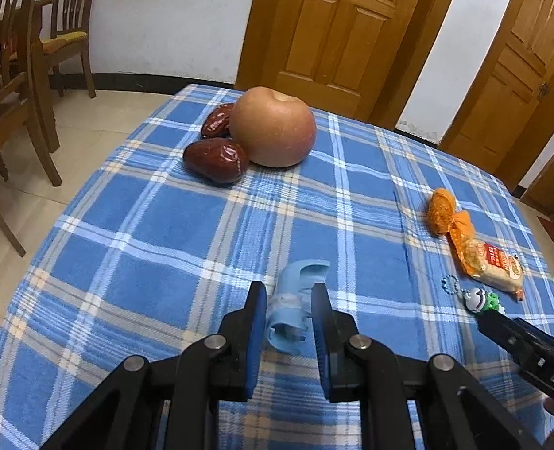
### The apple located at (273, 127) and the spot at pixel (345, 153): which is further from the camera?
The spot at pixel (345, 153).

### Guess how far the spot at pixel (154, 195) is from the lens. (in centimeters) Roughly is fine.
19 cm.

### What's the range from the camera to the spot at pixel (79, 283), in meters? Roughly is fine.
0.13 m.

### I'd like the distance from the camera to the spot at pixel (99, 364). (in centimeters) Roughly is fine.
11 cm.

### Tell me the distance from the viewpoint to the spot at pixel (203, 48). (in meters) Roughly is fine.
1.21 m.

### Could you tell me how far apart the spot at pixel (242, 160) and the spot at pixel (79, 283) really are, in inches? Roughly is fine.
6 in.

